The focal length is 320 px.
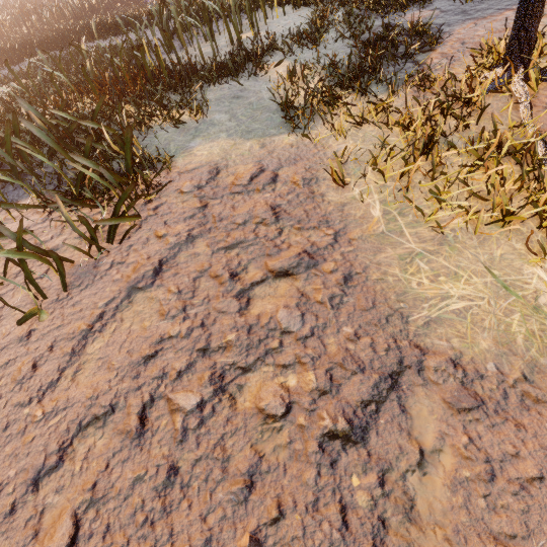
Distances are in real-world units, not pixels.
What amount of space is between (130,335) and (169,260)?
31.1 inches

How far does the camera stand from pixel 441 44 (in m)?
5.01

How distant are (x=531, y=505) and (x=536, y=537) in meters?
0.12

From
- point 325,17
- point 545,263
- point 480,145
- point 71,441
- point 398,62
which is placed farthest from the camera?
point 325,17

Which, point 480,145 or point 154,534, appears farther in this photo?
point 480,145

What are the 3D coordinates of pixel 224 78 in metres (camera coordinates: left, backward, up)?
(0.97, -6.19, 3.87)

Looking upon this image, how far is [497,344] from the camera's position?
211 centimetres

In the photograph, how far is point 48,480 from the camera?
72.5 inches

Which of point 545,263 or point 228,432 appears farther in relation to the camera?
point 545,263

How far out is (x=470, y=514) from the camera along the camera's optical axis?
1.56 meters

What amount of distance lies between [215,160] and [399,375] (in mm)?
3371

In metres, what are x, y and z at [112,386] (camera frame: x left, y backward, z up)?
(1.05, -2.18, -0.73)

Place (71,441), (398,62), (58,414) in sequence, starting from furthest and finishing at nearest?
(398,62) > (58,414) > (71,441)

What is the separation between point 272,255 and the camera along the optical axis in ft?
9.46

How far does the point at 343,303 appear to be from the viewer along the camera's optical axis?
8.07 ft

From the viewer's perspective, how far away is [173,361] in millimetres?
2257

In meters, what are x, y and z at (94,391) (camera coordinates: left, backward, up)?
(1.16, -2.17, -0.76)

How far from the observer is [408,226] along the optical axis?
2.94 meters

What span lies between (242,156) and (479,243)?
2887mm

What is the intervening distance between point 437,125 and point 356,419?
132 inches

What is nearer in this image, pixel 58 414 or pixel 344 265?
pixel 58 414

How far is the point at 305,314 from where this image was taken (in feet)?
7.94

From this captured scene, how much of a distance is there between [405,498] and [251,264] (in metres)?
1.87
